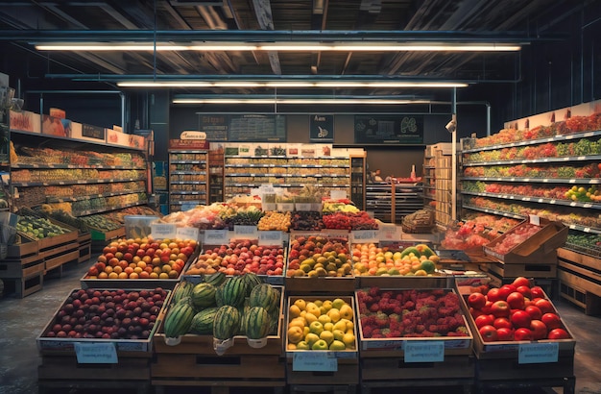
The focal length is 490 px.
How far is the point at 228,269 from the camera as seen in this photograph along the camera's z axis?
12.9 ft

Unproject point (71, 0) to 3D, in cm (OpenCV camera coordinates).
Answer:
(-336, -288, 720)

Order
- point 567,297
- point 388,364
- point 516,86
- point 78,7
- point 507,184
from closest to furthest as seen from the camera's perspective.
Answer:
point 388,364 → point 567,297 → point 78,7 → point 507,184 → point 516,86

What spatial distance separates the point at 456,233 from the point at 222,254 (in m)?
3.22

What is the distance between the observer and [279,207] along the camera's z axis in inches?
293

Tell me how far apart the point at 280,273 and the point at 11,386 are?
206 centimetres

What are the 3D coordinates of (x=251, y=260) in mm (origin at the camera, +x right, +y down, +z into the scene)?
(-421, 543, 4172)

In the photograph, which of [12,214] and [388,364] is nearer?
[388,364]

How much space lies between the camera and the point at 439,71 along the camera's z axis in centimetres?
1238

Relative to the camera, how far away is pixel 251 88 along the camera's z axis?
48.7 feet

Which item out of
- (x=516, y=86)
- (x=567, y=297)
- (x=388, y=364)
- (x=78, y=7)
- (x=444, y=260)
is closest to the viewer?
(x=388, y=364)

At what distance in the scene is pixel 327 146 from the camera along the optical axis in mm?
14273

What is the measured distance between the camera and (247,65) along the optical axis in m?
12.2

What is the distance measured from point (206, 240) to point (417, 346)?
2.41 meters

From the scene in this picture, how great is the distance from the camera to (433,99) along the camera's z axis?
14.5 metres

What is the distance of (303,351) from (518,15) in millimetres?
7567

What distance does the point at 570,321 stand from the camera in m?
5.12

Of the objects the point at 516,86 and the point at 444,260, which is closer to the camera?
the point at 444,260

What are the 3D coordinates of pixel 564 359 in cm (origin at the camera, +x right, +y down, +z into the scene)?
(168, 103, 311)

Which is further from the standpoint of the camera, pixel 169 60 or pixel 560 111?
pixel 169 60

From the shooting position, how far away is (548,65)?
10250 millimetres

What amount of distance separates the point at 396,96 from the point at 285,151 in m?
3.50

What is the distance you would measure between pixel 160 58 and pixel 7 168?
494 centimetres
